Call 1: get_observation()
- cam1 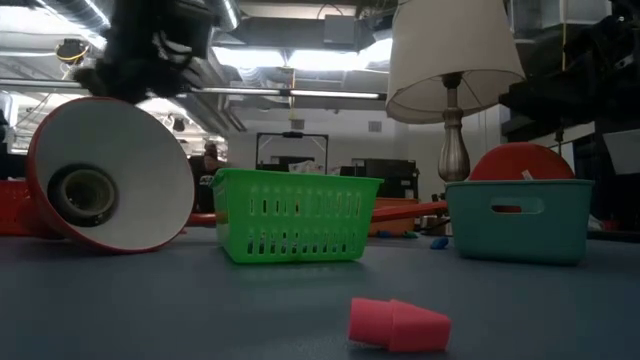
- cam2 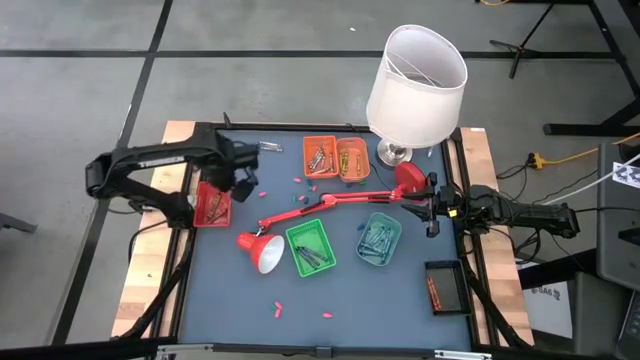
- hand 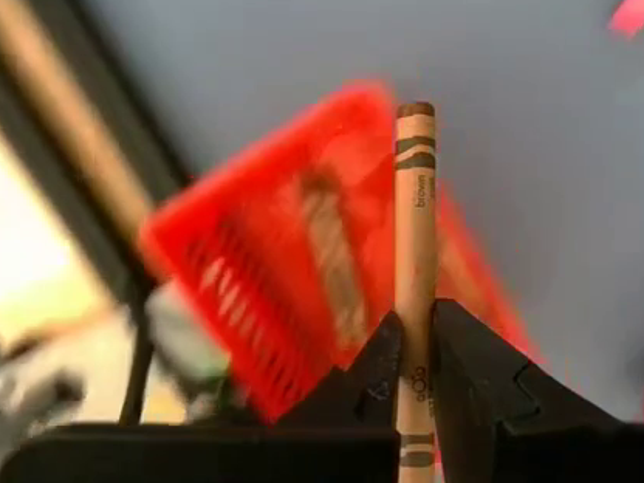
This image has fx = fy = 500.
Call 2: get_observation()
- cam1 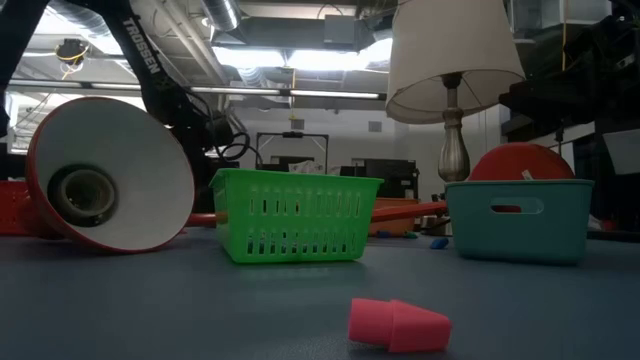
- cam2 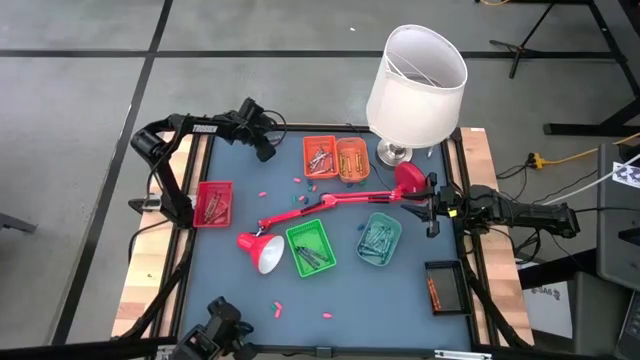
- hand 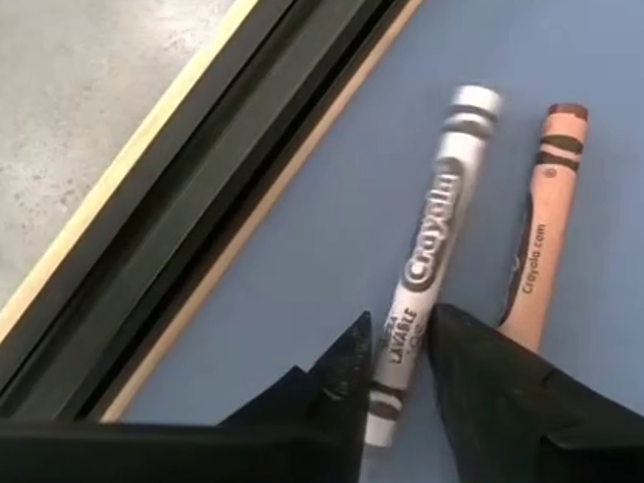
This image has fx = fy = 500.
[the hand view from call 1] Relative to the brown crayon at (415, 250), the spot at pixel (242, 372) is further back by 122 mm.
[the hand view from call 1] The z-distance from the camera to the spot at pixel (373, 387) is 67 mm.
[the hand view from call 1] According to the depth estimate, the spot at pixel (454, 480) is 69 mm from the camera.
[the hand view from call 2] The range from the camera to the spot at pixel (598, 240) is 99 mm.
